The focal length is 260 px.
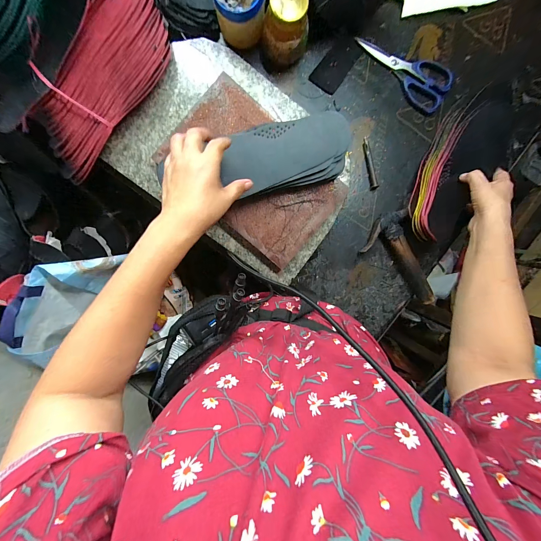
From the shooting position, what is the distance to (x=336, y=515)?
148 mm

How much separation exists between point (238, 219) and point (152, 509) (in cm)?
36.1

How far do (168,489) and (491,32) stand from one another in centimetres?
80.6

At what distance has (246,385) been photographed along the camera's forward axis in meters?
0.25

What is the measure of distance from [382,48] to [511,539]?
0.63 meters

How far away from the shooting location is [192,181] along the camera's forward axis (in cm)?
29.2

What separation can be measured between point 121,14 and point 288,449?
0.56 meters

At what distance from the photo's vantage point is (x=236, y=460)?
17.9cm

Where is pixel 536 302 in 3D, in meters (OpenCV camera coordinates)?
(0.853, 0.102, 0.833)

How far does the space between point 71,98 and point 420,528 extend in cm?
57.8

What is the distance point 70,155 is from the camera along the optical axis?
0.40 m

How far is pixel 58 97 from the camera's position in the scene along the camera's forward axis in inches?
14.19

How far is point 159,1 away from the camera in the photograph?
396 mm

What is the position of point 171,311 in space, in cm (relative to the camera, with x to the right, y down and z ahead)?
(-26.2, 10.8, 68.6)

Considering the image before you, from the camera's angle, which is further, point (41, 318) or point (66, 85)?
point (41, 318)

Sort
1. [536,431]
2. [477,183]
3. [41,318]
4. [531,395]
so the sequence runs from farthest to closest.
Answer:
[41,318] → [477,183] → [531,395] → [536,431]

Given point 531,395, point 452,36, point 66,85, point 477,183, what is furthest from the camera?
point 452,36

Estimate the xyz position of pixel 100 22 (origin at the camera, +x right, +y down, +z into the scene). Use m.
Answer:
(-0.232, -0.340, 0.357)

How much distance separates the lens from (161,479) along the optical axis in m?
0.17

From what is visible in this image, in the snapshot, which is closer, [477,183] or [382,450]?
[382,450]

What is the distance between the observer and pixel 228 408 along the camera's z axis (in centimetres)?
21.9

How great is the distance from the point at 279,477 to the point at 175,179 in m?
0.30

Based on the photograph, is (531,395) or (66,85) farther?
(66,85)
